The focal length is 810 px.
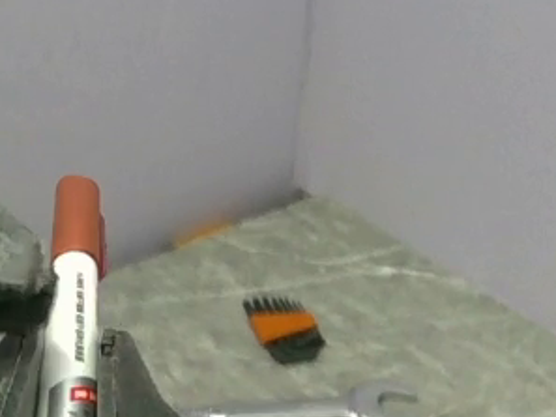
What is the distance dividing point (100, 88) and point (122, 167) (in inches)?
3.27

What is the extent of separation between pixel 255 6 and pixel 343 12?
0.078 metres

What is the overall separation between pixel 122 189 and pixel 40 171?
0.301ft

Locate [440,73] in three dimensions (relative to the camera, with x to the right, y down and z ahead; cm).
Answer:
(12.6, -10.8, 70.2)

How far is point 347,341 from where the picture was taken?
2.174ft

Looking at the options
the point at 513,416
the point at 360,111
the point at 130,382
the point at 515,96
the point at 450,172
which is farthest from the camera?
the point at 360,111

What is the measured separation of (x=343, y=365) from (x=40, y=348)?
52.7cm

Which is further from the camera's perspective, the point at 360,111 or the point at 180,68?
the point at 360,111

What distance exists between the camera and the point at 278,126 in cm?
83.9

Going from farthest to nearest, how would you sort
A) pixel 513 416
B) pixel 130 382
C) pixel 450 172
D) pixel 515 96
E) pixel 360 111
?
pixel 360 111 > pixel 450 172 > pixel 515 96 > pixel 513 416 > pixel 130 382

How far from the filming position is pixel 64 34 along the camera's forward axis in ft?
2.086

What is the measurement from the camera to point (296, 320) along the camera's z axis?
0.667m

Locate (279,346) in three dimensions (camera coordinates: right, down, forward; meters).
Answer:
(-0.001, 0.108, 0.644)

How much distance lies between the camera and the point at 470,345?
0.671 m

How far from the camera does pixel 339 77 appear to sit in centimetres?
79.2

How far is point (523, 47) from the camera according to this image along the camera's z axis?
0.638 m

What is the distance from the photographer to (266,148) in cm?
84.3

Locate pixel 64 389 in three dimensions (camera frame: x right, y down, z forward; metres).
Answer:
(-0.032, 0.028, 0.119)

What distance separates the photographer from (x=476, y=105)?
683 millimetres

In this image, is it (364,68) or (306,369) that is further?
(364,68)

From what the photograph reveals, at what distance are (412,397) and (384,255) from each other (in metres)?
0.183

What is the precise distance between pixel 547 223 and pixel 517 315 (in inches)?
3.38
